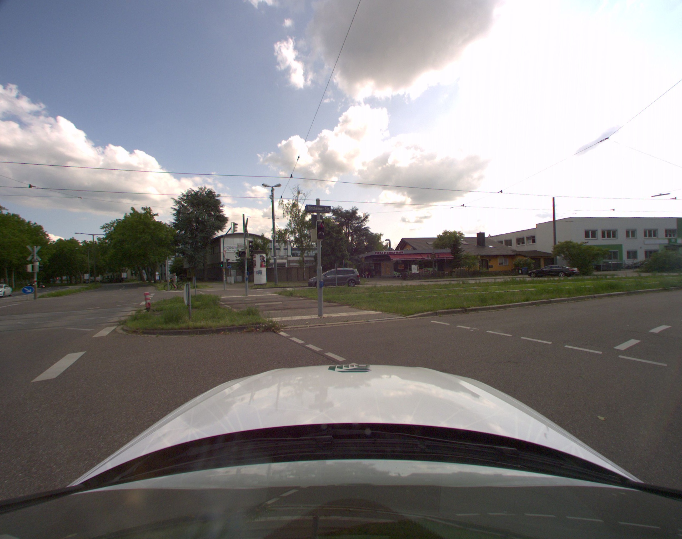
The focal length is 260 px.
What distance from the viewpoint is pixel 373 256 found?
39862 mm

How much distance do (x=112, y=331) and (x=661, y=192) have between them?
4422 centimetres

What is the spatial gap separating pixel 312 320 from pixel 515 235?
61.7 meters

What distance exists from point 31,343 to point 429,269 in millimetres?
38781

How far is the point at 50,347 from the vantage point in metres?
5.55

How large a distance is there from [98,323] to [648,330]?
15126 millimetres

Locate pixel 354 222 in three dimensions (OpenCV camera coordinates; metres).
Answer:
(2.16, -11.56, 65.49)

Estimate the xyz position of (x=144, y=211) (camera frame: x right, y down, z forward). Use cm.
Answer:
(-3152, -867, 3999)

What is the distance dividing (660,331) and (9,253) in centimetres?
7085

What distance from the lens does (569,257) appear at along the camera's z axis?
1307 inches

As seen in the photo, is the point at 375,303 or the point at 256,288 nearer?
the point at 375,303

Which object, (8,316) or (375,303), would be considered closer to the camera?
(375,303)

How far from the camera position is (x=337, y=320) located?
717 centimetres

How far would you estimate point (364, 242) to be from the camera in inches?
2477

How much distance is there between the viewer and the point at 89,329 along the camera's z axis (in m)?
7.26

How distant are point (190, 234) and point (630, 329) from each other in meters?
55.6

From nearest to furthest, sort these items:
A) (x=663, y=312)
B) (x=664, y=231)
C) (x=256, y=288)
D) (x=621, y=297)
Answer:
(x=663, y=312)
(x=621, y=297)
(x=256, y=288)
(x=664, y=231)

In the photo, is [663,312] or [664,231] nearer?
[663,312]

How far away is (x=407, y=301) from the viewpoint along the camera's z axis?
10674mm

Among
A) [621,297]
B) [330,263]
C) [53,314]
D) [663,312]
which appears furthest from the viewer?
[330,263]

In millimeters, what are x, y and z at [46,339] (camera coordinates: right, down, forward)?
(-7274, 1709, 6196)

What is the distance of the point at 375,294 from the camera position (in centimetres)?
1381

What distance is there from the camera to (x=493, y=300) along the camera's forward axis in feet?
31.3
